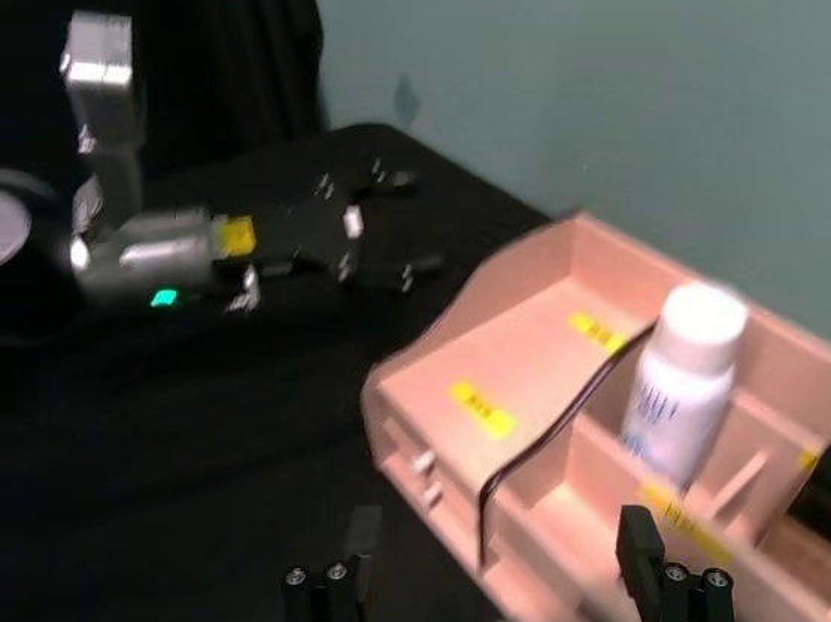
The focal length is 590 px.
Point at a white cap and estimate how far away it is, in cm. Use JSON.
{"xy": [701, 324], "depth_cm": 24.5}
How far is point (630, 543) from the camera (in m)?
0.152
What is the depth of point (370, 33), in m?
0.811
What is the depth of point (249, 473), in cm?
41.5
